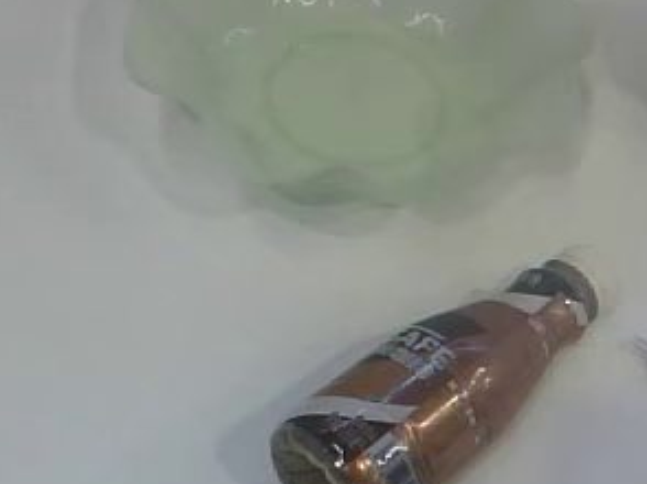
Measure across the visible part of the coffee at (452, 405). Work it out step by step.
Actual size ≈ 5.5 cm
Opposite edges: (395, 335), (487, 447)
Size in pixels = √((487 - 395)² + (447 - 335)²) = 145 px
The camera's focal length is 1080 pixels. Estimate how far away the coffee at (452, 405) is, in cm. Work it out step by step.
Distance = focal length × actual size / size in pixels = 1080 × 5.5 / 145 = 41.0 cm
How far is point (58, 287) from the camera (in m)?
0.465
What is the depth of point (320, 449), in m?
0.378
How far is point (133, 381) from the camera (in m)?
0.445
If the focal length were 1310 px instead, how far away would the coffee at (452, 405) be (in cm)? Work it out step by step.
Distance = focal length × actual size / size in pixels = 1310 × 5.5 / 145 = 49.7 cm
